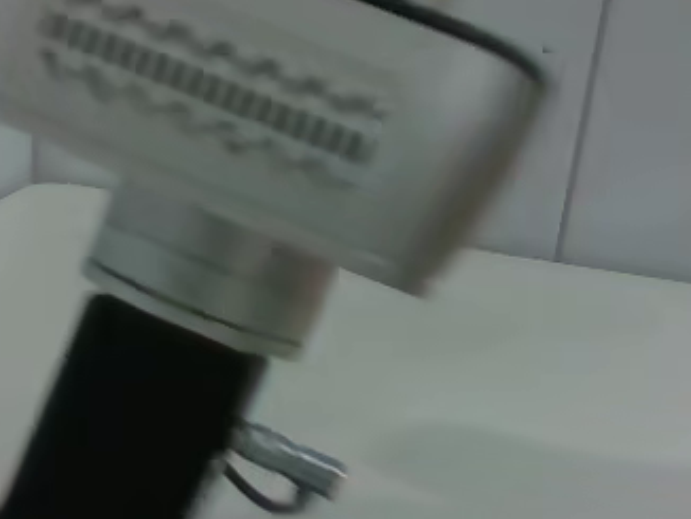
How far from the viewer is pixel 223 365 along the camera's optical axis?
0.281 meters

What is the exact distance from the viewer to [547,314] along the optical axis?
81.1 cm

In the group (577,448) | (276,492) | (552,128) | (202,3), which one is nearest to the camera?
(202,3)

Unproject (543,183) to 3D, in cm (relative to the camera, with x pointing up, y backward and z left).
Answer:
(5.1, -89.8, -13.4)

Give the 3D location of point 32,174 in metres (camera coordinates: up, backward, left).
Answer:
(0.063, -0.948, 0.230)

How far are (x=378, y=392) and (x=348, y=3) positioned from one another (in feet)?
1.416

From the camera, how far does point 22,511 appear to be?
0.288 meters

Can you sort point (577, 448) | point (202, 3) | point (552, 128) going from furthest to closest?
point (552, 128) → point (577, 448) → point (202, 3)

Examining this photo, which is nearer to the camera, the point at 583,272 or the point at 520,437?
the point at 520,437

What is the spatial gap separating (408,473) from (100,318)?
316mm

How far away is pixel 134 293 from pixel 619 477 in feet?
1.242

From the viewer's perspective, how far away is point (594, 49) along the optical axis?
862 millimetres

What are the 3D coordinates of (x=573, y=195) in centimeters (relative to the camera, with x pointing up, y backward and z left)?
(4.2, -89.7, -15.4)

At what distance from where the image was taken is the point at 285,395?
0.642 m

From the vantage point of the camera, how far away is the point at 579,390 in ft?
2.283

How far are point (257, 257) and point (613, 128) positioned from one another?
0.636 meters

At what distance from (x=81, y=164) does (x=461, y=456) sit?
17.97 inches

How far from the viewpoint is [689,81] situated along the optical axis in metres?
0.860

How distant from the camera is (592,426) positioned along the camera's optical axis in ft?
2.147

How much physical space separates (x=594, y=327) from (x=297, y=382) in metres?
0.223

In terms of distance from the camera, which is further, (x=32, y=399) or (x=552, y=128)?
(x=552, y=128)

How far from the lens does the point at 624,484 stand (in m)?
0.595
